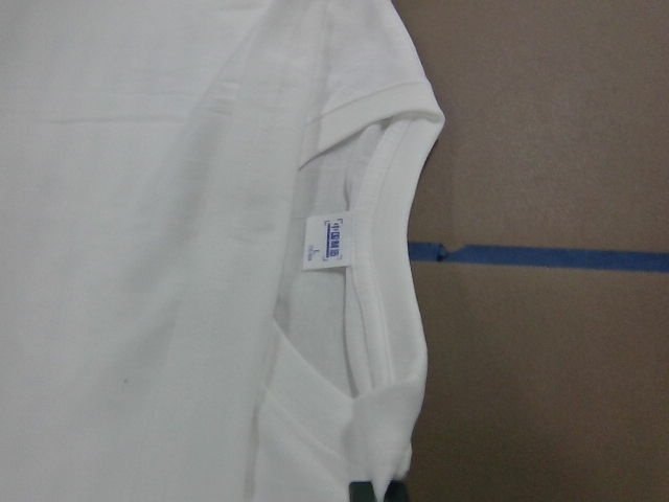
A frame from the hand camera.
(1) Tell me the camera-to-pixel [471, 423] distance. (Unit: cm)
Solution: 21.1
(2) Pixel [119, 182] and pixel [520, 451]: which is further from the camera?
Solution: pixel [119, 182]
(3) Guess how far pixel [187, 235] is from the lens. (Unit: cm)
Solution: 25.7
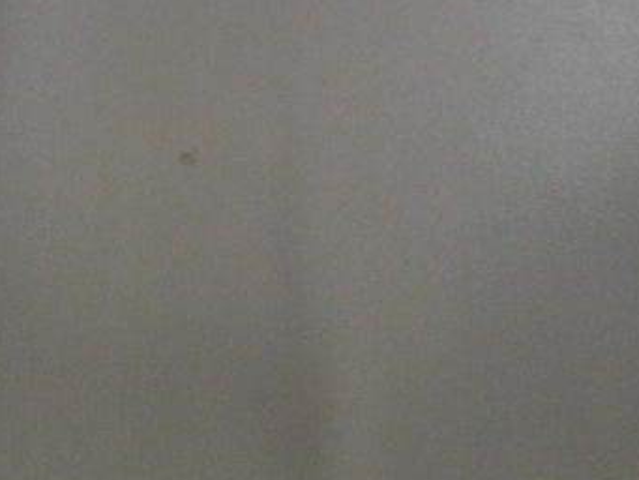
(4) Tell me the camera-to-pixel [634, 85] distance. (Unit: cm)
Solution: 30.8
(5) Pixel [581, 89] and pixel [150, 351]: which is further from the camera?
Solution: pixel [581, 89]
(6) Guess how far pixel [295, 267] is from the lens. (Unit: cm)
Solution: 27.5
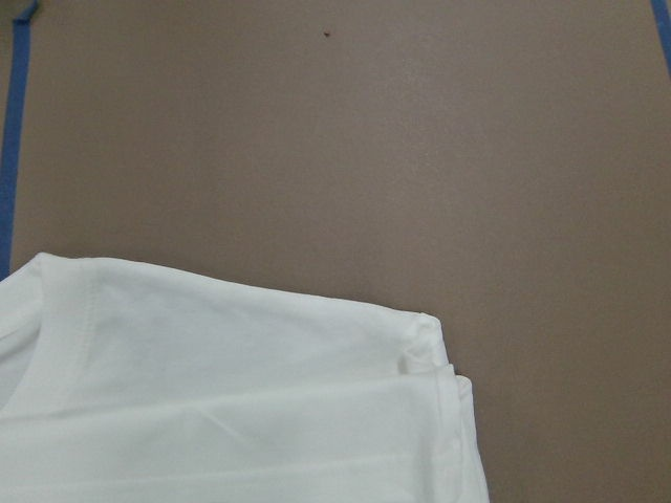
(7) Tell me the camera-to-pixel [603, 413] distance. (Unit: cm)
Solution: 24.9
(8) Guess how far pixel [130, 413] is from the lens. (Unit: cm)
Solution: 24.3
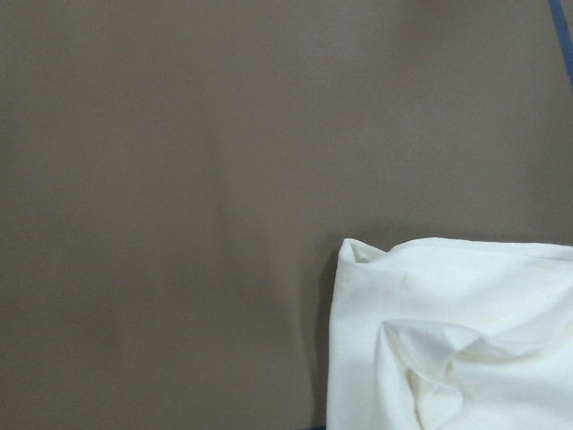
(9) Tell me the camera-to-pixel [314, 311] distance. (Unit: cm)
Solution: 22.8
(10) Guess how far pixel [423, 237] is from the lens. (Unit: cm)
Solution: 24.6
